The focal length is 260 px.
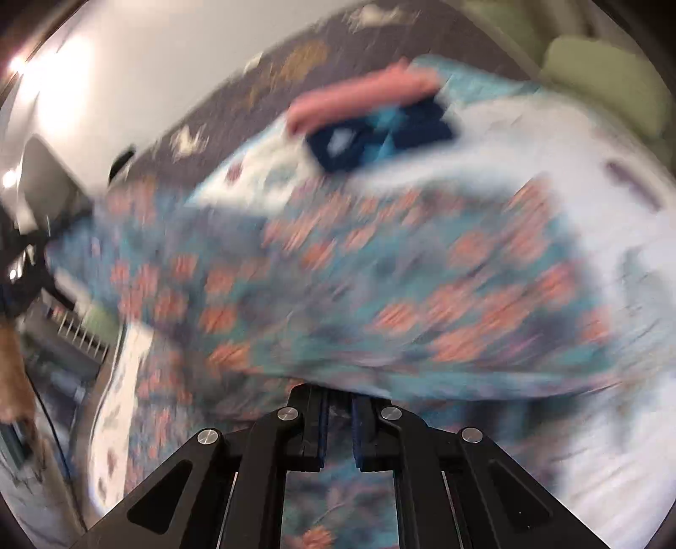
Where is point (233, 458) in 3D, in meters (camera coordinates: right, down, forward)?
(-0.032, 0.048, 0.062)

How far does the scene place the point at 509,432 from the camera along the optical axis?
9.2 cm

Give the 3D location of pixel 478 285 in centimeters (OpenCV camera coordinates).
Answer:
(8.0, -0.7, 13.7)

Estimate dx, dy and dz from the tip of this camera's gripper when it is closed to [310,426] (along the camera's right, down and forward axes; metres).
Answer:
(-0.011, 0.006, -0.051)

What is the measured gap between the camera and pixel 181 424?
7.57 inches

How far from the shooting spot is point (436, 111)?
0.785 feet

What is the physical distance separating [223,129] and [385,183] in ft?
3.040

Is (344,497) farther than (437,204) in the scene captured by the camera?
No

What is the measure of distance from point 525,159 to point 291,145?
601 millimetres

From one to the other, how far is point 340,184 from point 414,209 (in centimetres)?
12.9

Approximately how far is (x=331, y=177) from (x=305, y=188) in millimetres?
51

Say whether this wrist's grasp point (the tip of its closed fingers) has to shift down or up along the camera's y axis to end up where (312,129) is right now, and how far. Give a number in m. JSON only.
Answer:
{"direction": "up", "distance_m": 0.235}

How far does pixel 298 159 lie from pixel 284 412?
0.662 m

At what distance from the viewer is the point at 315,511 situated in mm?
106

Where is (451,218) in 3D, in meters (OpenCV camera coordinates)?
(0.083, -0.060, 0.178)

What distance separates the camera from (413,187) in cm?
22.4

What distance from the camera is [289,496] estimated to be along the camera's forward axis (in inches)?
4.52

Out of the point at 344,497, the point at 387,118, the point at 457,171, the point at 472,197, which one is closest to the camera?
the point at 344,497

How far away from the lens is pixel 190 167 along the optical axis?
0.869 meters

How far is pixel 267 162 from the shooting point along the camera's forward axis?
64.4 centimetres

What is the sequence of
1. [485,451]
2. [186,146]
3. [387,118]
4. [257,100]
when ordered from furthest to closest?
[186,146], [257,100], [387,118], [485,451]

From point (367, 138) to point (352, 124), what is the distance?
26mm

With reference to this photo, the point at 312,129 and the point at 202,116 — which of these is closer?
the point at 312,129

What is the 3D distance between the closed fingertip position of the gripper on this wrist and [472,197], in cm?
16.4

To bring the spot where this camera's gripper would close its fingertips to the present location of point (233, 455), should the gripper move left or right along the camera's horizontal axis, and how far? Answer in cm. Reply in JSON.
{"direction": "left", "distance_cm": 3.3}

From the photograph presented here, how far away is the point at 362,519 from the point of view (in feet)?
0.306

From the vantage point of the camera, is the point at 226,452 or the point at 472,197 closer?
the point at 226,452
